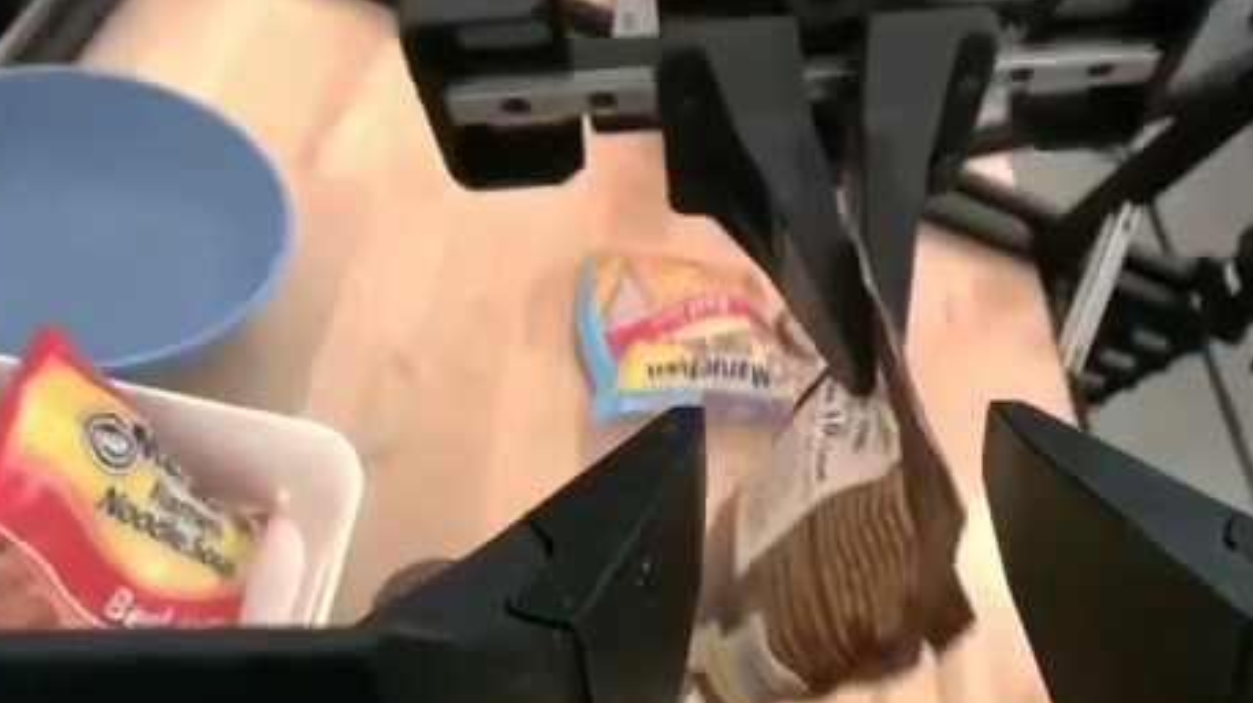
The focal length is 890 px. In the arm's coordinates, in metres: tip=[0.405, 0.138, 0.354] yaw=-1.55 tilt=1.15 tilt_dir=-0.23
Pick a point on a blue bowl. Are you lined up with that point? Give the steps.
Blue bowl: pixel (77, 198)
Spot straight below the gripper: below the picture
Gap right in the picture ≈ -0.197 m
Gap up in the picture ≈ 0.236 m
Picture right, in the arm's axes = (cos(yaw), sin(yaw)) = (cos(-1.55), sin(-1.55)) = (0.021, -1.000)
Picture up, in the arm's axes = (-sin(yaw), cos(yaw)) = (1.000, 0.021)
Move = gap right × picture right + gap up × picture up = -0.197 × (0.021, -1.000) + 0.236 × (1.000, 0.021) = (0.232, 0.202) m
Target = tip + move = (0.405, 0.138) + (0.232, 0.202) = (0.637, 0.340) m
Distance to move = √(0.232² + 0.202²) = 0.308 m
Lined up (within 0.02 m)? 0.308 ≥ 0.02, so no
